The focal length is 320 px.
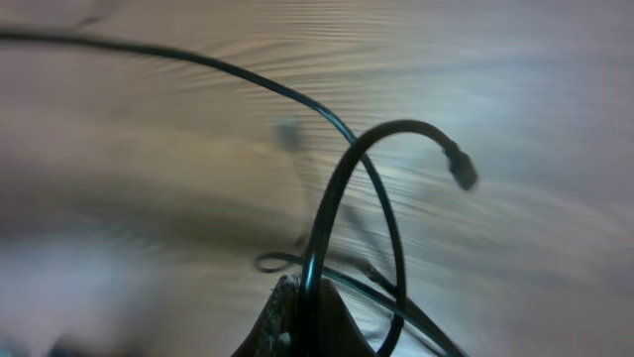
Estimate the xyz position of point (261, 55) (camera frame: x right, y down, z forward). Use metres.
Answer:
(-0.061, -0.141, 0.372)

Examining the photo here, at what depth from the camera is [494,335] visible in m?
0.301

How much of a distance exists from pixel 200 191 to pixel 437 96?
0.975 ft

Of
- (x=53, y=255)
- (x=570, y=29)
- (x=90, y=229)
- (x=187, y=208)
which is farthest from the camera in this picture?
(x=53, y=255)

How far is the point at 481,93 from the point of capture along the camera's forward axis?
0.972ft

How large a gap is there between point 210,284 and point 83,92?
1.121 ft

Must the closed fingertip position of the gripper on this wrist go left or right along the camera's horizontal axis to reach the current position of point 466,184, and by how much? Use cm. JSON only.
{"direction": "right", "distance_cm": 14.5}

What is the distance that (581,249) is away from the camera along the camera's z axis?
276mm

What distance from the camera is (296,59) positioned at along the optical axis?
35.7 cm

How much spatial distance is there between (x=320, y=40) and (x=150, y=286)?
15.48 inches

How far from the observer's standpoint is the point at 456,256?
310 millimetres

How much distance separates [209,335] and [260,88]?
31.9 centimetres

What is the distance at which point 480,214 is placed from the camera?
0.301 metres

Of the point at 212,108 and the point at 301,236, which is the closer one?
the point at 301,236

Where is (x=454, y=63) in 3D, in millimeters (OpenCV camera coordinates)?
(133, -107, 303)

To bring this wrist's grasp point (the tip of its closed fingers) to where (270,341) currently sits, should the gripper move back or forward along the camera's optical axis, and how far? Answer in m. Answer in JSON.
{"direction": "back", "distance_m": 0.035}

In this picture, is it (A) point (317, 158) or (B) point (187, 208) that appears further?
(B) point (187, 208)

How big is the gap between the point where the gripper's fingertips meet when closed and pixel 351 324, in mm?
30

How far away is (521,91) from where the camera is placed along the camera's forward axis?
0.286 metres

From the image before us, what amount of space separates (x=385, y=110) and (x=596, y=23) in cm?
18.4

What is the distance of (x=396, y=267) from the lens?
0.326m

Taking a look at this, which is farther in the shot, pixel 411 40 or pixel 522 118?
pixel 411 40

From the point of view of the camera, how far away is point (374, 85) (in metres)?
0.329

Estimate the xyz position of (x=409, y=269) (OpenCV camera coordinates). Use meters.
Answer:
(0.097, 0.094, 0.325)

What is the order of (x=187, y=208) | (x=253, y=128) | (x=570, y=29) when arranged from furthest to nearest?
(x=187, y=208) → (x=253, y=128) → (x=570, y=29)

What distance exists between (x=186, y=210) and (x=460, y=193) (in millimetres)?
326

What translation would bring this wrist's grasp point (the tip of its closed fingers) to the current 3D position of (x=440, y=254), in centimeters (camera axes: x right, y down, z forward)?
(12.4, 4.1, 22.0)
